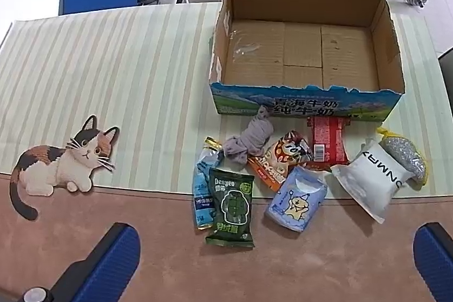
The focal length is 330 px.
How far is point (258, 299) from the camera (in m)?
0.496
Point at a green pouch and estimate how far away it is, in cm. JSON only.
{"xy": [229, 210], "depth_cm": 53.5}
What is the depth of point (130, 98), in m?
0.655
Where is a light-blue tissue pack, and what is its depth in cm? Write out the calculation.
Position in the image: (296, 199)
Edge pixels: (281, 225), (316, 171)
Size in pixels = √((316 − 281)² + (225 − 171)²) = 64 px
True size ≈ 10.9 cm
Depth = focal length × true size ÷ size in pixels = 330 × 10.9 ÷ 64 = 56.2 cm
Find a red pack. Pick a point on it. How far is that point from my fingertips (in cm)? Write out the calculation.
Where the fingertips would meet: pixel (276, 209), depth ≈ 13.1 cm
Red pack: pixel (327, 138), depth ≈ 59.9 cm
Ahead = object depth − fingertip depth = 59.9 − 13.1 = 46.8 cm
Right of the fingertips ≈ 9.2 cm
Down from the fingertips ≈ -0.5 cm
Total distance = √(ahead² + right² + down²) = √(46.8² + 9.2² + (-0.5)²) = 47.7 cm
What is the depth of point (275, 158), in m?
0.584
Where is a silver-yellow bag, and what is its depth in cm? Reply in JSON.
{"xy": [407, 157], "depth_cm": 57.6}
